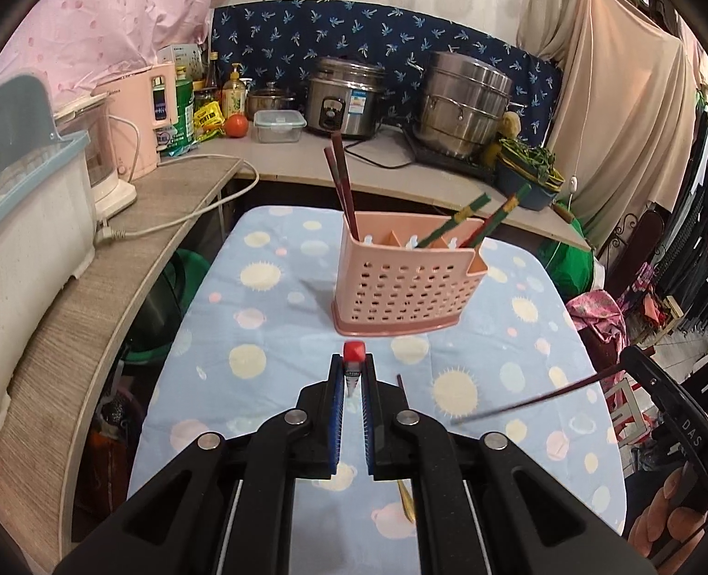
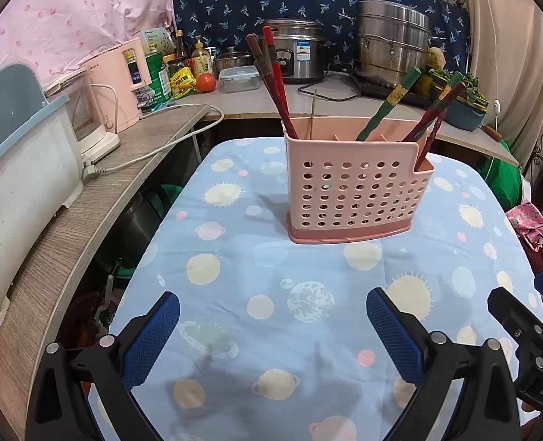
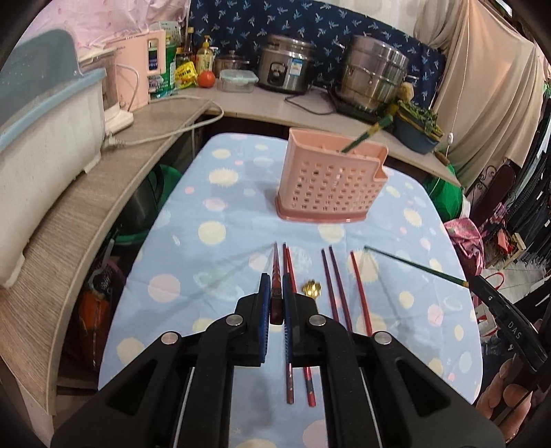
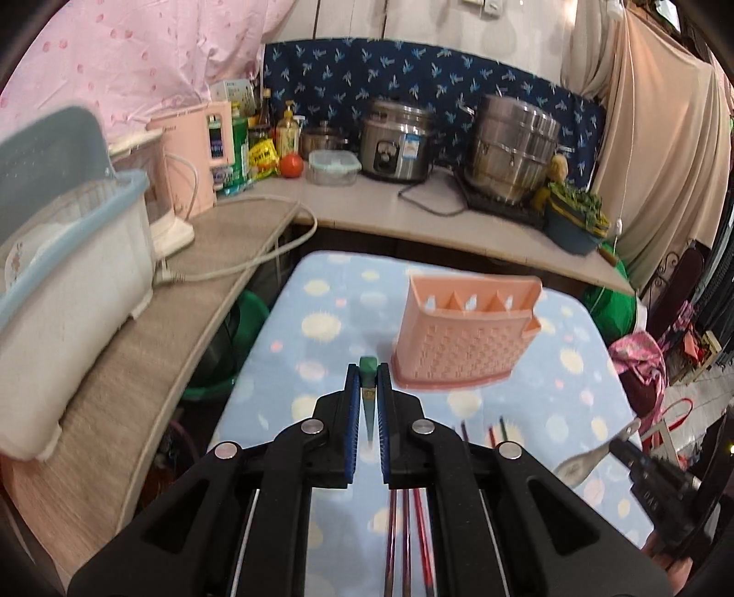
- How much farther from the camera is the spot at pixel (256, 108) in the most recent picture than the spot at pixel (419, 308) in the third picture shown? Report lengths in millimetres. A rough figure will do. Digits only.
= 591
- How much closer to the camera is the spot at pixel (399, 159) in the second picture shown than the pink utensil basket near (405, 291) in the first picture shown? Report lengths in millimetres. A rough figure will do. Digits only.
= 113
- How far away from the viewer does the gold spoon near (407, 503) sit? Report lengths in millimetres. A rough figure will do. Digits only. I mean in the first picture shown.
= 222
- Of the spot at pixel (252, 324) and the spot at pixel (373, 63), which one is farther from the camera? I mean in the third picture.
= spot at pixel (373, 63)
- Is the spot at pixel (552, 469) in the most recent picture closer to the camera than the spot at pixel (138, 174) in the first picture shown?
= Yes
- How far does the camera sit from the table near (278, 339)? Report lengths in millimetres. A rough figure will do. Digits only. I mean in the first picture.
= 341
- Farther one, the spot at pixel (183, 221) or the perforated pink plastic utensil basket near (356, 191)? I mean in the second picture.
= spot at pixel (183, 221)
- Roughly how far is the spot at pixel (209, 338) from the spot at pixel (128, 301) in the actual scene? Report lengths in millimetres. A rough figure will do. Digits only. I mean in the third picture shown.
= 252
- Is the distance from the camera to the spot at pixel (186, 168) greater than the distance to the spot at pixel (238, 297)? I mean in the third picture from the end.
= Yes
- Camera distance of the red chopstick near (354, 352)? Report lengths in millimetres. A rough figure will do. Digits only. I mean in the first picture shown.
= 124
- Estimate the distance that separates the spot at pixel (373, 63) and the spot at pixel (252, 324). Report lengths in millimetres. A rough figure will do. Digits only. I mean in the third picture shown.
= 894
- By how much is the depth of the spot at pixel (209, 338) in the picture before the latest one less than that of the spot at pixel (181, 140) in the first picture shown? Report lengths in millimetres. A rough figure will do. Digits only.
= 508
